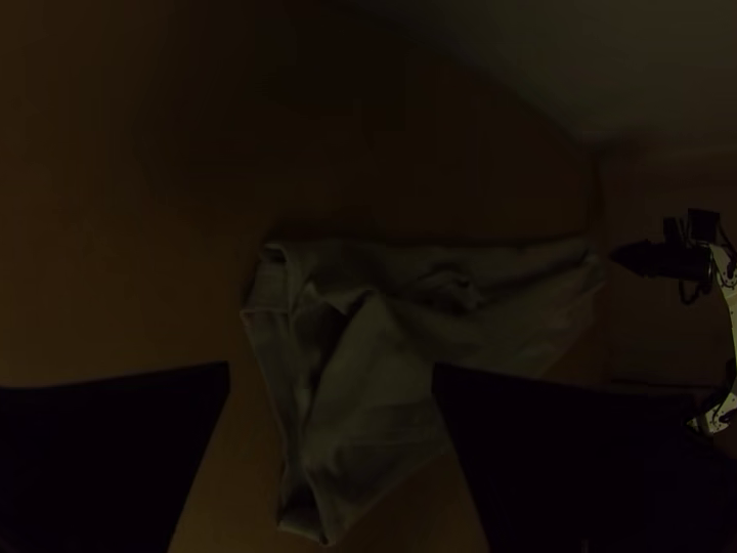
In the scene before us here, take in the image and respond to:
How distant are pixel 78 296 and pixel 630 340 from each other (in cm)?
108.7

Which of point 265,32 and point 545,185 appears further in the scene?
point 545,185

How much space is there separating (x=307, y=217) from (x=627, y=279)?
921 mm

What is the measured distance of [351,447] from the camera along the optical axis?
0.225 m

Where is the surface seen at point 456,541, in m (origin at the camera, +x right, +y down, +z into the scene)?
(0.115, 0.314, 0.327)

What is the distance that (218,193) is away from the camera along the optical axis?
189 mm

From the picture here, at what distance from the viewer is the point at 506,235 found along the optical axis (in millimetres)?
382

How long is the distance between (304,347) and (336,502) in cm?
11.8

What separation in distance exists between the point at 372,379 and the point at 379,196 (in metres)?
0.134

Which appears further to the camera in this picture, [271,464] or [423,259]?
[423,259]

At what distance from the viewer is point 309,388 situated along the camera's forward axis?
0.210 metres

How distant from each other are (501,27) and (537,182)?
0.230m

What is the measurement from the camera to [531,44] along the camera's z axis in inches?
13.63

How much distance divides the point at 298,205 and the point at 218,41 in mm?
133

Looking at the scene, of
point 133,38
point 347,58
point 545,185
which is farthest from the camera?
point 545,185

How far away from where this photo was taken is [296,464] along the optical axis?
205 millimetres

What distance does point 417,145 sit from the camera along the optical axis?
0.296 metres

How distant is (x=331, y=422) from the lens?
217 mm

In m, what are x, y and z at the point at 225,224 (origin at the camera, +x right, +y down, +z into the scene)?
(-0.082, -0.030, 0.191)

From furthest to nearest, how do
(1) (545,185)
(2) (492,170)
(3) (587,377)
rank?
(3) (587,377) > (1) (545,185) > (2) (492,170)

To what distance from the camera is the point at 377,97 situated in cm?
27.2

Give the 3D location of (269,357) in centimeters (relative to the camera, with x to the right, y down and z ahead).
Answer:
(-5.7, 4.8, 19.8)

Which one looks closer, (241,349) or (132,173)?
(132,173)
